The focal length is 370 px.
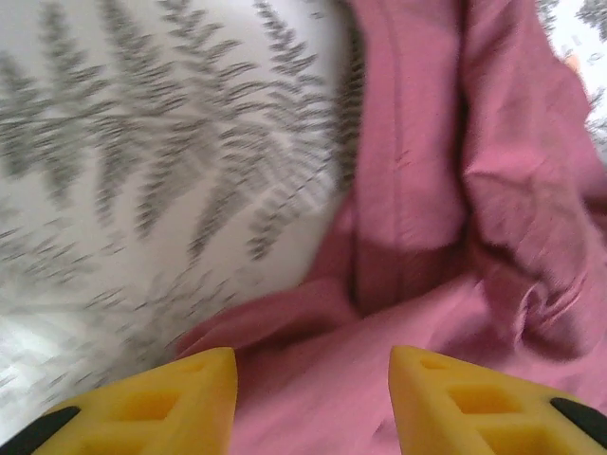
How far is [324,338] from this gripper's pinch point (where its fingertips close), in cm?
2.9

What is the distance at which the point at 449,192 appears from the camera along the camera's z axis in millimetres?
143

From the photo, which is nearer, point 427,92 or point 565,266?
point 565,266

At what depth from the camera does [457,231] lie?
0.144 metres

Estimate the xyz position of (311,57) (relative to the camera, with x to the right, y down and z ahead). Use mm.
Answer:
(2, -66, 143)

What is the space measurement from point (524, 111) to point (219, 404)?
0.465 feet

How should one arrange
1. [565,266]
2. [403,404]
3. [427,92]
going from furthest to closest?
[427,92] > [565,266] > [403,404]

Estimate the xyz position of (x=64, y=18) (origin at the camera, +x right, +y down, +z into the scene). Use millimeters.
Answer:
(-75, -65, 113)

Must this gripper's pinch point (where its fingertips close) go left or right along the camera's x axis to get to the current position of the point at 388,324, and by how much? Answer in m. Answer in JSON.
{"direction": "right", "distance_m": 0.025}

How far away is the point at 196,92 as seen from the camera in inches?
5.02

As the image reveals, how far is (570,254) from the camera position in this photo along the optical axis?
11.9 centimetres

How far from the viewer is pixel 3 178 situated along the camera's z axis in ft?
0.354

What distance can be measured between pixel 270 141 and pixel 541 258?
0.101m

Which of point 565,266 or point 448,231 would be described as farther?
point 448,231

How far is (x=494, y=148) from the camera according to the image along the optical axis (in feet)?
0.432

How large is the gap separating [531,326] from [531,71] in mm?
103

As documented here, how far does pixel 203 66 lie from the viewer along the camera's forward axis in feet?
0.421

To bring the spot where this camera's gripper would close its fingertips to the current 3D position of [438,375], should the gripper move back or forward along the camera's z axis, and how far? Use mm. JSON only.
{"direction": "back", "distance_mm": 20}

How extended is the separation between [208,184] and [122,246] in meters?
0.035

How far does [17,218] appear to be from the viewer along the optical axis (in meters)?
0.109

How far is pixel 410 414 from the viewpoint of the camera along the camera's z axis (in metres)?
0.077

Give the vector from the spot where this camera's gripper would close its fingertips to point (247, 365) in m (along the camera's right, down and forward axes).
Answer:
(-0.021, 0.010, 0.026)

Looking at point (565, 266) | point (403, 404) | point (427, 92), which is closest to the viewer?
point (403, 404)

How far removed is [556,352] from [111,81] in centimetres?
16.7

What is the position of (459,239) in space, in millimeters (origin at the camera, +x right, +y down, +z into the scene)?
(60, 4, 145)

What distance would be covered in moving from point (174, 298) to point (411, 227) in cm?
8.9

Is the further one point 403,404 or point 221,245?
point 221,245
